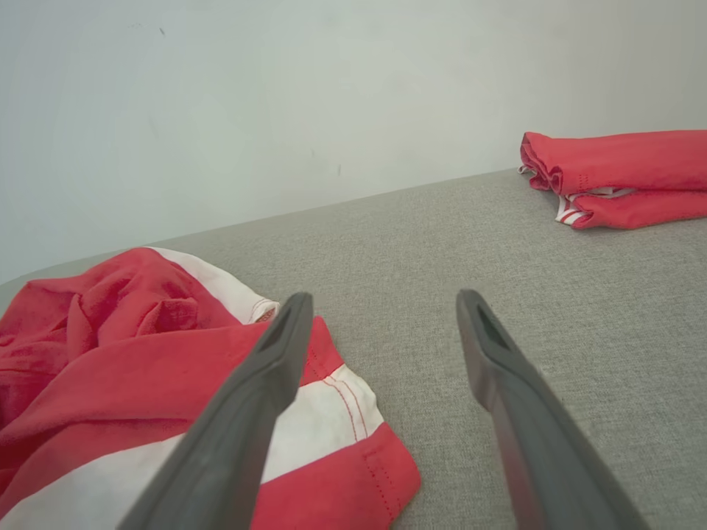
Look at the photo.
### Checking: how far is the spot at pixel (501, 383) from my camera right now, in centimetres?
about 7.2 cm

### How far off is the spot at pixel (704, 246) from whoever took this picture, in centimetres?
about 21.1 cm

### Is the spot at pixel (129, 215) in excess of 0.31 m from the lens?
yes

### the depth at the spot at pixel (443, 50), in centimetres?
about 52.5 cm

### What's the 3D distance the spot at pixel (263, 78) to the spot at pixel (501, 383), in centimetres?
about 60.6 cm

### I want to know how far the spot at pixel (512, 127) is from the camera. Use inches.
about 22.1 in

